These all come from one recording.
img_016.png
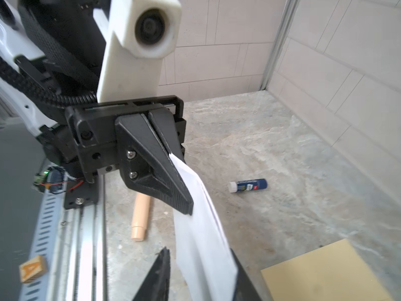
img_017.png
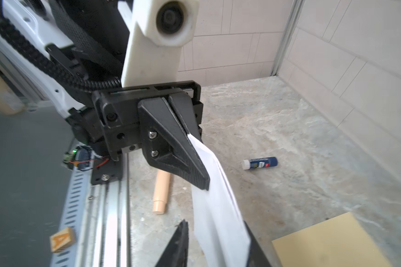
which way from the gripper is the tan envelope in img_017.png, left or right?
right
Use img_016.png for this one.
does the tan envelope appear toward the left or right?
right
